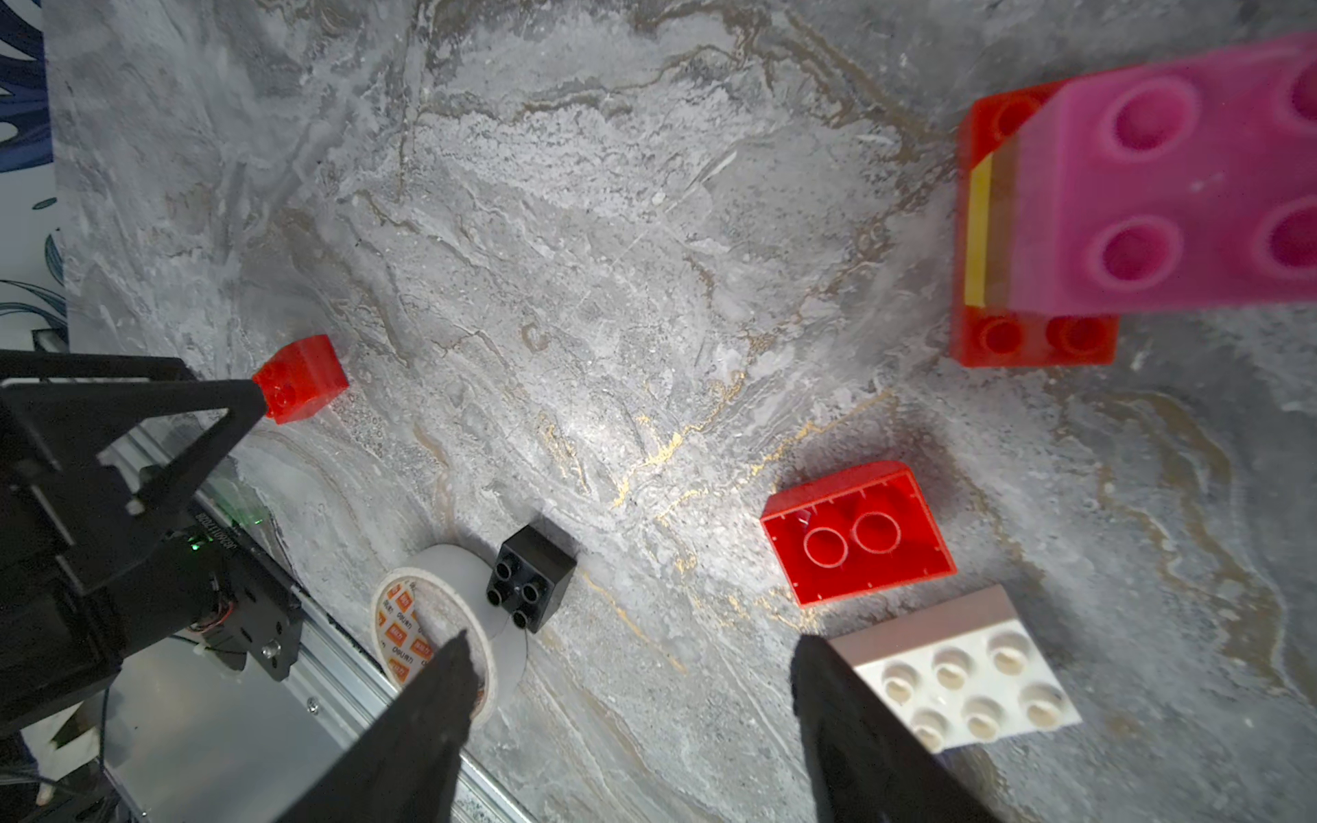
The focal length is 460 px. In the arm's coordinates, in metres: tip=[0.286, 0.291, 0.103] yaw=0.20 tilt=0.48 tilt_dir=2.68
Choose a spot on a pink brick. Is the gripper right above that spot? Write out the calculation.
Pink brick: at (1168, 156)
Where the gripper would land: (733, 499)
Offset right in the picture ≈ 0.073 m
Offset up in the picture ≈ 0.086 m
Picture right, in the arm's axes = (cos(yaw), sin(yaw)) = (cos(0.20), sin(0.20)) = (0.980, 0.199)
Picture up, in the arm's axes = (-sin(yaw), cos(yaw)) = (-0.199, 0.980)
Move = offset right × picture right + offset up × picture up = 0.073 × (0.980, 0.199) + 0.086 × (-0.199, 0.980) = (0.054, 0.099) m
Target = tip + move = (0.286, 0.291) + (0.054, 0.099) = (0.340, 0.390) m
Length of the move = √(0.054² + 0.099²) = 0.113 m
Lined up (within 0.02 m)? 0.113 ≥ 0.02, so no
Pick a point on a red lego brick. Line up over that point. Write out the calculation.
Red lego brick: at (852, 533)
Where the gripper would land: (733, 499)
Offset right in the picture ≈ 0.043 m
Offset up in the picture ≈ 0.004 m
Picture right, in the arm's axes = (cos(yaw), sin(yaw)) = (cos(0.20), sin(0.20)) = (0.980, 0.199)
Picture up, in the arm's axes = (-sin(yaw), cos(yaw)) = (-0.199, 0.980)
Move = offset right × picture right + offset up × picture up = 0.043 × (0.980, 0.199) + 0.004 × (-0.199, 0.980) = (0.041, 0.012) m
Target = tip + move = (0.286, 0.291) + (0.041, 0.012) = (0.327, 0.303) m
Length of the move = √(0.041² + 0.012²) = 0.043 m
Lined up before moving (within 0.02 m)? 0.043 ≥ 0.02, so no
